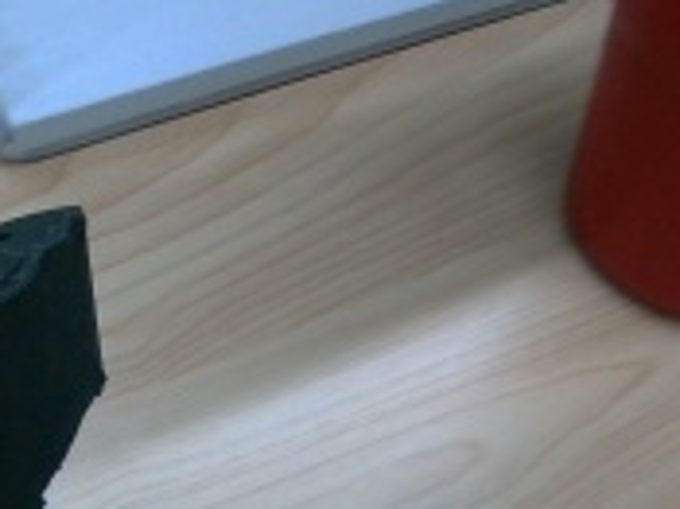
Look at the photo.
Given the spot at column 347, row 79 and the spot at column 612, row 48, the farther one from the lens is the spot at column 347, row 79.
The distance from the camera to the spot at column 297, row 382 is 19 cm.
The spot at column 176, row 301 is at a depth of 21 cm.
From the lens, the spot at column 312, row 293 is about 21 cm away.
